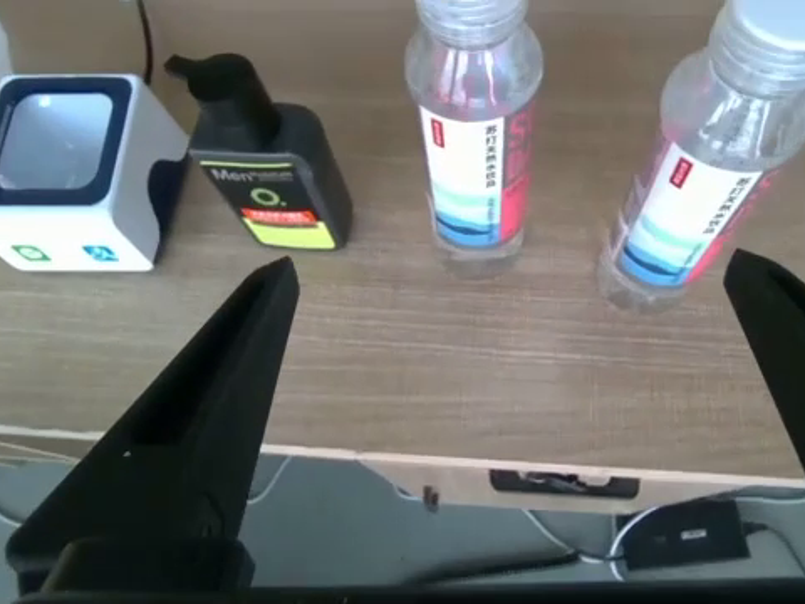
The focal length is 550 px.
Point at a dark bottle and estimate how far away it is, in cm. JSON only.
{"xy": [260, 151], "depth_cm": 27.8}
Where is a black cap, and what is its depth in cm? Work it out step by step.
Position in the image: (227, 89)
Endpoints: (204, 113), (253, 71)
Size in the image = √((253 - 204)² + (113 - 71)²) = 65 px
True size ≈ 3.1 cm
Depth = focal length · true size / size in the image = 550 · 3.1 / 65 = 26.2 cm
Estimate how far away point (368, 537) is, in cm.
95.2
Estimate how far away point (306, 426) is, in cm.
32.8
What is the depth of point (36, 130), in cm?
33.8
